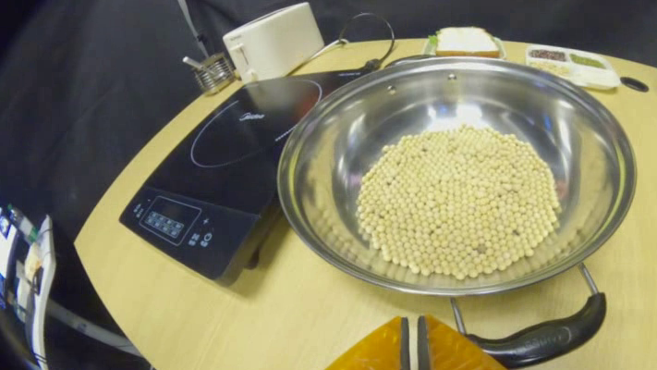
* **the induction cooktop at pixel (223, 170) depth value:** 324 mm.
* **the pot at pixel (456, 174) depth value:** 249 mm.
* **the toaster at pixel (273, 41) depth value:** 547 mm.
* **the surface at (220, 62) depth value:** 685 mm.
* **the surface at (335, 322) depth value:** 208 mm.
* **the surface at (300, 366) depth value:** 189 mm.
